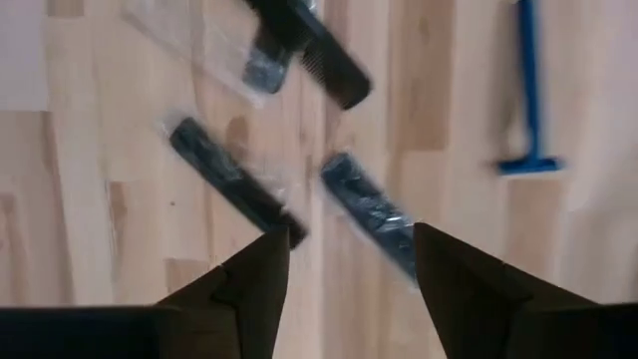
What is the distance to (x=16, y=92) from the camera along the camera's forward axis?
255mm

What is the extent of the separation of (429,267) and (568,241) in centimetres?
20.0

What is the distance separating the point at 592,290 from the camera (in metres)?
0.232

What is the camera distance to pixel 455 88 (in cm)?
22.0

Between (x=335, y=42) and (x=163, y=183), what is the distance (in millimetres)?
170

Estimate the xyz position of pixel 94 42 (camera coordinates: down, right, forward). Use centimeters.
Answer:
(-10.4, -17.5, 24.1)

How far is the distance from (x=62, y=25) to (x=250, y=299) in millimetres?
291

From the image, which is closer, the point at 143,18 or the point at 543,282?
the point at 543,282

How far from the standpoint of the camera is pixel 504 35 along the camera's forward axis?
0.693 ft

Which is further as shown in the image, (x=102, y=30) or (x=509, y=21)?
(x=102, y=30)

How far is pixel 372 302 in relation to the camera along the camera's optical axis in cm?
25.2

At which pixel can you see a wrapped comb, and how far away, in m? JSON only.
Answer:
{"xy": [374, 215], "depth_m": 0.237}

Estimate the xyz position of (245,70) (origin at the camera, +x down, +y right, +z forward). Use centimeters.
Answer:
(-7.9, -5.7, 23.1)

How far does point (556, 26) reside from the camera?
0.207 meters

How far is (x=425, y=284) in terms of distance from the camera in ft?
0.311

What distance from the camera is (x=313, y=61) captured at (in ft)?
0.734

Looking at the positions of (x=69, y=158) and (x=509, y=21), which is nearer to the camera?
(x=509, y=21)

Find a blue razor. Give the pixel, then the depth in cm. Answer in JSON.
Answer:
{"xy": [527, 90], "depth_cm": 20.8}

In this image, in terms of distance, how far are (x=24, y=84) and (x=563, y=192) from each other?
0.415 m
